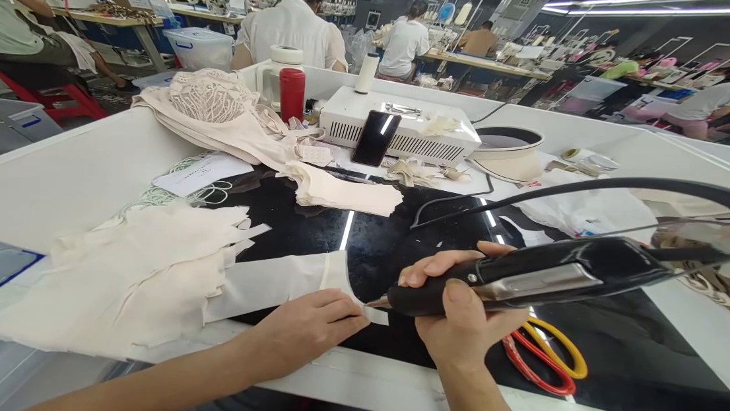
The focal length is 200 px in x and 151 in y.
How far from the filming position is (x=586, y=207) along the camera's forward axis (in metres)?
0.506

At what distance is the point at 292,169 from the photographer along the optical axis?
40.4 cm

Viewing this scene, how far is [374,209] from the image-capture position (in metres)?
0.418

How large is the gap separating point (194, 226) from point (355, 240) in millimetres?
247

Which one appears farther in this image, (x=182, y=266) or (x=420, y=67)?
(x=420, y=67)

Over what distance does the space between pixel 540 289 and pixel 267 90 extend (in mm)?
819

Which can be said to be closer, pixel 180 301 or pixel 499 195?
pixel 180 301

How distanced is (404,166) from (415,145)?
80 mm

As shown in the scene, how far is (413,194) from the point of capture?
1.618ft

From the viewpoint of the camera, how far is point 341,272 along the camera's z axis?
0.991 feet

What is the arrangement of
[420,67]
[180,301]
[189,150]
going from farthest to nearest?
[420,67]
[189,150]
[180,301]

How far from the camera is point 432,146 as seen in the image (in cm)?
55.7

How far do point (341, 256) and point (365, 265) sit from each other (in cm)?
4.2

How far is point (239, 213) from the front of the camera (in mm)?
311

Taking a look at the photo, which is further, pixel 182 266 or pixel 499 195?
pixel 499 195

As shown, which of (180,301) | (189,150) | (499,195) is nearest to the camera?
(180,301)

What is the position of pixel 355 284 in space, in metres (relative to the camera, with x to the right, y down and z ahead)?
(-0.016, 0.151, 0.300)

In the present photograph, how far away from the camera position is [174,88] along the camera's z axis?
0.916ft

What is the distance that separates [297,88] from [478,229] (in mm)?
613

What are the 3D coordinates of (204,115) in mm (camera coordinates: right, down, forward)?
(-274, -205, 302)

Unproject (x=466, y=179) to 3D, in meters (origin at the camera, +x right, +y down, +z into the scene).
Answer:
(0.253, -0.091, 0.590)

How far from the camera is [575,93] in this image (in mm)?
4372

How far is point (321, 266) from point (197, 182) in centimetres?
31.1
